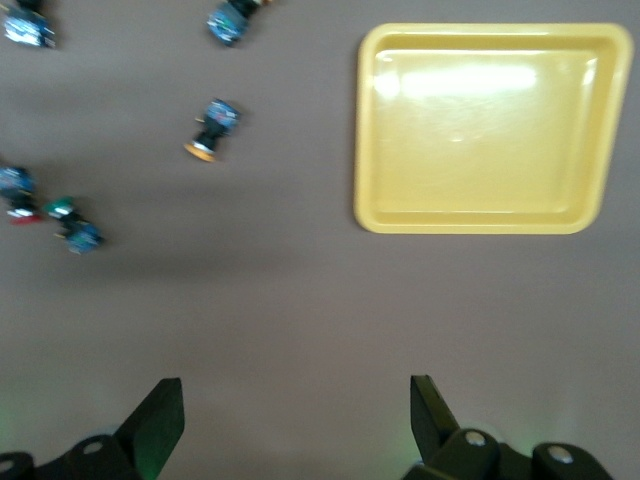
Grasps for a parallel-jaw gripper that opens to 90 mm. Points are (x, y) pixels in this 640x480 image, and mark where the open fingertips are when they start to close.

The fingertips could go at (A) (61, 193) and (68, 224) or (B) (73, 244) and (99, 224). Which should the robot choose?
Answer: B

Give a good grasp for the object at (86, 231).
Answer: [[57, 236], [97, 210]]

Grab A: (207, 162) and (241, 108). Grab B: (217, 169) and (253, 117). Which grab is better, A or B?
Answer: A

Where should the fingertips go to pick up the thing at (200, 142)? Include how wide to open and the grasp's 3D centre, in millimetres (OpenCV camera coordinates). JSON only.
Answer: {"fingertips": [[198, 119], [232, 142]], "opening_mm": 53, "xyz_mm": [-143, -149, 520]}

